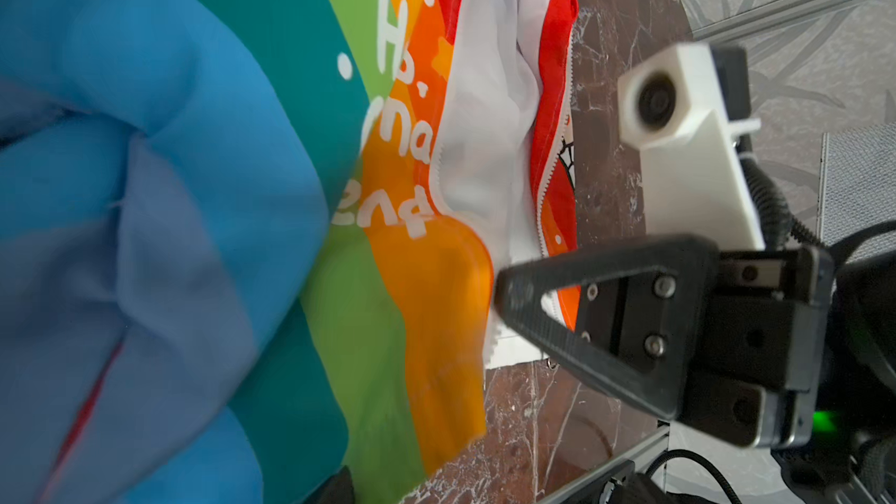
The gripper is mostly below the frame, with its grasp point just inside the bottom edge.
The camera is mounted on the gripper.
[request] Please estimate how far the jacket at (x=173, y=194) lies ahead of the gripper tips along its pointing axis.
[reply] 1.6 in.
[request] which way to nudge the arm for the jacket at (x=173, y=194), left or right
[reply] Left.
